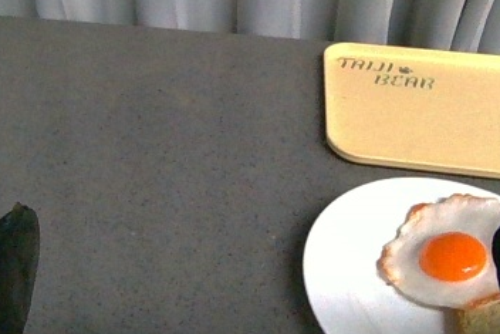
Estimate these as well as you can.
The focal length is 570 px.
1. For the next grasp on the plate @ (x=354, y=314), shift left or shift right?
Right.
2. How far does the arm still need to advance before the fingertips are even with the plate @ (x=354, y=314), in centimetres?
16.6 cm.
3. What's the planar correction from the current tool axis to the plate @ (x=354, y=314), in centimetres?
Right: 8.2 cm / down: 22.2 cm.
